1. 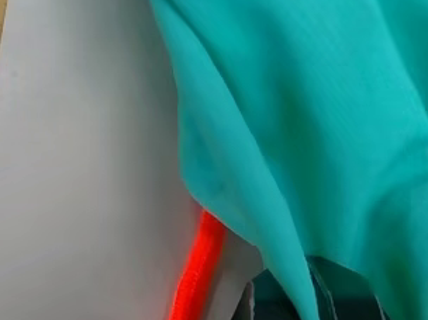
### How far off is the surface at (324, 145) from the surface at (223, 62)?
2.2 centimeters

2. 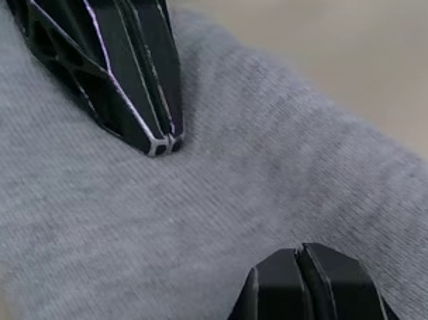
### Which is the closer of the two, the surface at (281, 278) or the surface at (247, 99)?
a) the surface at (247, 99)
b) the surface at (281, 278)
b

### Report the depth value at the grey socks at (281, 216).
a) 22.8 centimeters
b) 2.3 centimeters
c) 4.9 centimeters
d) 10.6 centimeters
d

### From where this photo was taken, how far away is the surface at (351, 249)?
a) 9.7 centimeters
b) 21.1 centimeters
a

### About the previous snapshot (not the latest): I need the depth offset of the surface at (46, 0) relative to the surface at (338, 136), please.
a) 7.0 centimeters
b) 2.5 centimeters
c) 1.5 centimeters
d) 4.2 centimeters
d

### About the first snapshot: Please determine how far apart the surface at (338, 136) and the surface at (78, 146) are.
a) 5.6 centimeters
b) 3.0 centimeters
a

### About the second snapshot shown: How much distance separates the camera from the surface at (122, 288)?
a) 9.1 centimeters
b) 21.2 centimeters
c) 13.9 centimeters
a

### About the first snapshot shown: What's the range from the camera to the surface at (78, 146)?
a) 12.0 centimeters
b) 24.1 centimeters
a

